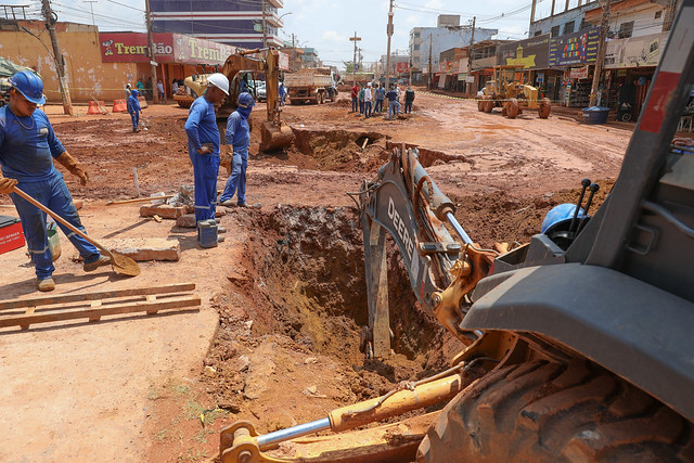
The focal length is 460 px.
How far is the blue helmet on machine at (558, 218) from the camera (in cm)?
247.5
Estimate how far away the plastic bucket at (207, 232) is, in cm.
621.9
